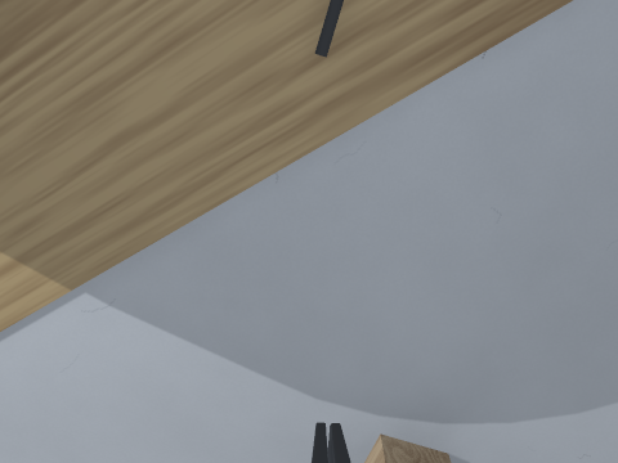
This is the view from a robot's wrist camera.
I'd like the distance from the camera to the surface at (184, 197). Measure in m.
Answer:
around 0.150 m
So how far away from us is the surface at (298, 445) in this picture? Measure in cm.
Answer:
around 19.1 cm
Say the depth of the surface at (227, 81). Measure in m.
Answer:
around 0.137 m
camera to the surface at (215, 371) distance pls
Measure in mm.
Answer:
around 177 mm
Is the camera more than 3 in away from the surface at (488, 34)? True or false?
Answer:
true
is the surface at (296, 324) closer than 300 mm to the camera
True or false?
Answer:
true
